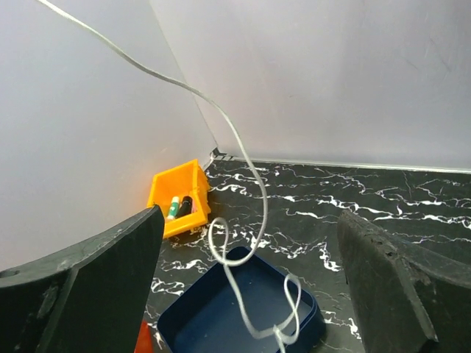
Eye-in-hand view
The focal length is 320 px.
gap between jaw tips and the dark blue tray located at x=200, y=326?
42.6 centimeters
